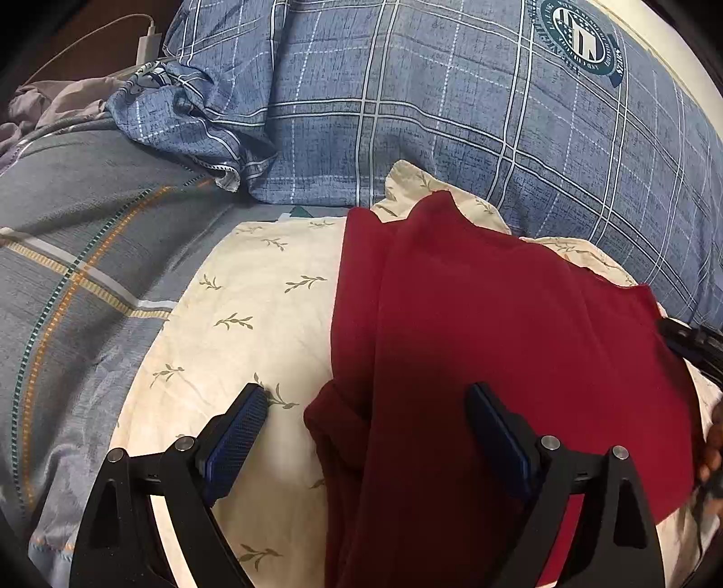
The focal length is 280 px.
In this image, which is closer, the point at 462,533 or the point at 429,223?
the point at 462,533

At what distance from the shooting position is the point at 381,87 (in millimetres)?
209

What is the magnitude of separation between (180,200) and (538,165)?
34.8 cm

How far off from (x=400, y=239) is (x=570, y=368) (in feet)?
0.405

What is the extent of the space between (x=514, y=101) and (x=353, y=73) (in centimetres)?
16.8

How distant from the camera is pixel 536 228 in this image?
26.3 centimetres

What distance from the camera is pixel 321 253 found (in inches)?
7.59

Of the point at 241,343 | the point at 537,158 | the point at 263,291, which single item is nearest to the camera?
the point at 241,343

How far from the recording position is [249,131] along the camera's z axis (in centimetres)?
21.8

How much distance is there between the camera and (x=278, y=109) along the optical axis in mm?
230

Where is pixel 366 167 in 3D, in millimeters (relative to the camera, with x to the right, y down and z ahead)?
(1, -143, 260)

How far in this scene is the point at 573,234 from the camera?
0.252 m

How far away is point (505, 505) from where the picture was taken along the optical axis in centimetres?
7.5

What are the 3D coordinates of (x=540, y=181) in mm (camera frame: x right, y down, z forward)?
(186, -134, 232)

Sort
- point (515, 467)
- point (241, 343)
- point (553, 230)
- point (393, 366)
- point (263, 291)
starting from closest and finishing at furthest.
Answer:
point (515, 467), point (393, 366), point (241, 343), point (263, 291), point (553, 230)

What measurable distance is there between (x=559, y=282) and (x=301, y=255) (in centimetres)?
18.7

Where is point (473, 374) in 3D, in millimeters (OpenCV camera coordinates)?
(47, 29, 112)

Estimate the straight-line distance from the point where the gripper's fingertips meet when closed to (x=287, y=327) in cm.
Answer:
5.0

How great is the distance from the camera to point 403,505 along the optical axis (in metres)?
0.077

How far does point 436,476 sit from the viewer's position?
0.084m

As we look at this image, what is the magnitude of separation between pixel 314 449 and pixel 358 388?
32 millimetres

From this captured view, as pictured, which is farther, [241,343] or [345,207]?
[345,207]

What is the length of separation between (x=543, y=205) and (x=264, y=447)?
0.327 metres

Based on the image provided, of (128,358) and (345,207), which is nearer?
(128,358)

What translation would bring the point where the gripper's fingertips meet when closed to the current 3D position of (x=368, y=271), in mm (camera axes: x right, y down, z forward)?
(2, -53, 15)

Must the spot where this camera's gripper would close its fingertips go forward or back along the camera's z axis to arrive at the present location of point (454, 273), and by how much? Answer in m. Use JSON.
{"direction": "forward", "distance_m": 0.021}

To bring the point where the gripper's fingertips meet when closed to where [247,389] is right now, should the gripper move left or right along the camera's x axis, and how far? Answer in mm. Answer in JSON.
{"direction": "left", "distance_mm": 47}
